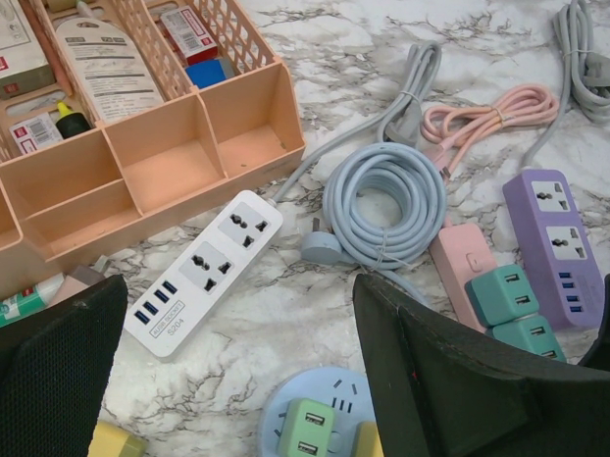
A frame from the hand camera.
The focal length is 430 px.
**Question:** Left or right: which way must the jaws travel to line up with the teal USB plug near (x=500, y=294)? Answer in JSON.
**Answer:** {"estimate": "right"}

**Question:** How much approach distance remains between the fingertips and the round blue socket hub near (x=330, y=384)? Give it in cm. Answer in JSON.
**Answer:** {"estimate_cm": 3.6}

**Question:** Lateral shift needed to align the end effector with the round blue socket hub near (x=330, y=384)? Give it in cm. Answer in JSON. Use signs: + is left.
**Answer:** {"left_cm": -6.2}

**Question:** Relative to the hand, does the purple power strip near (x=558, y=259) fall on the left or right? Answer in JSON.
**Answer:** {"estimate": "right"}

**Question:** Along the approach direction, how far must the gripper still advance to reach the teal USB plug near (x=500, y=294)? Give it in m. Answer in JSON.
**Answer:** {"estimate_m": 0.089}

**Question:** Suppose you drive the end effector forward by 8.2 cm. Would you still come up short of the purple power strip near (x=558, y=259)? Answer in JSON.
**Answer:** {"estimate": true}

